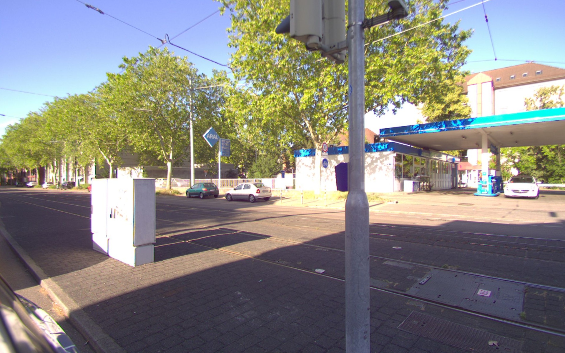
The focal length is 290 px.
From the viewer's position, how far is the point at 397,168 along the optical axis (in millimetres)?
24753

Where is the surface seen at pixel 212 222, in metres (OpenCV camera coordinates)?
(-2.12, 1.48, 9.45)

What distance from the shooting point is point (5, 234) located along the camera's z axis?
8.13 m

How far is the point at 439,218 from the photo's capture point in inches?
440

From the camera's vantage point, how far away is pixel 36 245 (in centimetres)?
649

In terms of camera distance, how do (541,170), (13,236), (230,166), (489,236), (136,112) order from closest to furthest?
(489,236) → (13,236) → (136,112) → (541,170) → (230,166)

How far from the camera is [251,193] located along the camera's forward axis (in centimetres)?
2123

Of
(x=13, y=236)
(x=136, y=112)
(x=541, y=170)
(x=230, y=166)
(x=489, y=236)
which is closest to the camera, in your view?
(x=489, y=236)

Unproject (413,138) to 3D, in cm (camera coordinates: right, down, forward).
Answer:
(1126, -296, 2434)

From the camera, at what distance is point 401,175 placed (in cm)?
2480

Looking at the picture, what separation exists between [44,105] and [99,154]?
1214 inches

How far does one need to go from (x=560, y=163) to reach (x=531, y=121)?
27566mm

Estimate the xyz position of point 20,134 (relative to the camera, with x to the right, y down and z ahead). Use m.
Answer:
(-53.20, -8.30, 60.60)

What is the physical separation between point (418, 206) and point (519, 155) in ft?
133

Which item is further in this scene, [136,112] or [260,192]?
[136,112]

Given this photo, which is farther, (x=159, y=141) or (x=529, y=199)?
(x=159, y=141)

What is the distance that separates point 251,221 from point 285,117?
15159mm

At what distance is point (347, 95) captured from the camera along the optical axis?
188cm

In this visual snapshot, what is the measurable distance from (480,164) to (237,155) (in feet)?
144

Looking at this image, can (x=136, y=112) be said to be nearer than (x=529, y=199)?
No

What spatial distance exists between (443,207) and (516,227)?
6.55m

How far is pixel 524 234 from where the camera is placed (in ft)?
23.5

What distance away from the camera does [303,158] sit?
2842 cm
